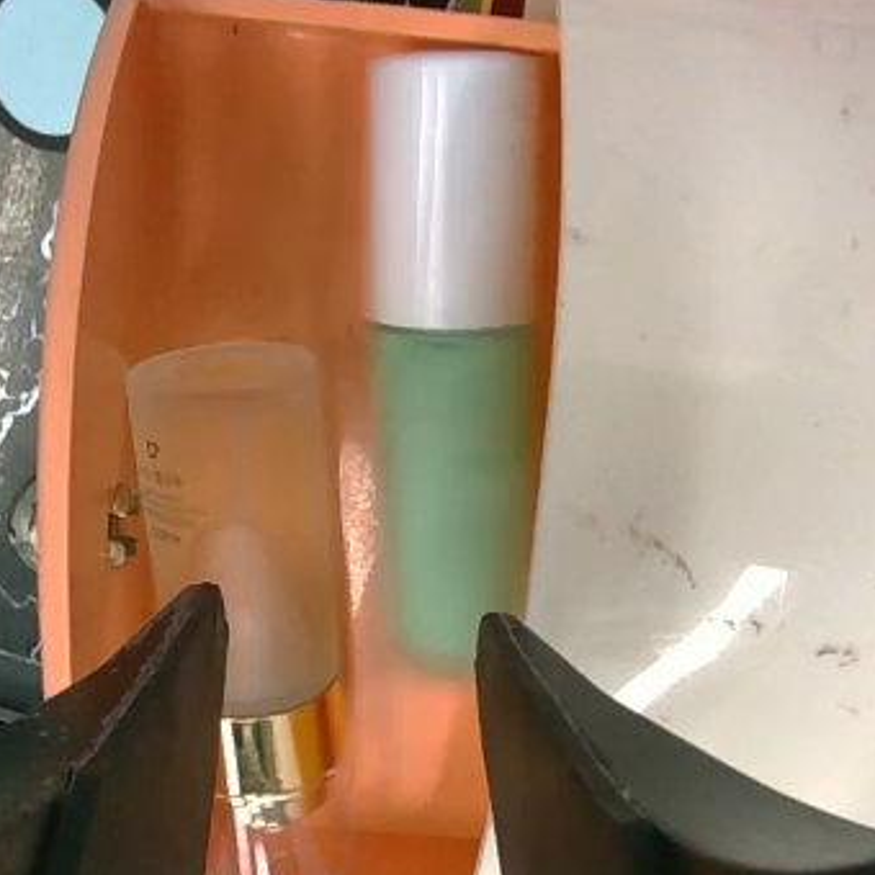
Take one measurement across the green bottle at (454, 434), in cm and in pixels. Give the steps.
Physical size ≈ 10.9 cm
Edge pixels: (454, 52), (454, 670)
Size in the image = 670 − 52 = 618 px
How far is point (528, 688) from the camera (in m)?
0.108
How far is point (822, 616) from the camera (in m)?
0.146
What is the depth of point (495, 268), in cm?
16.6
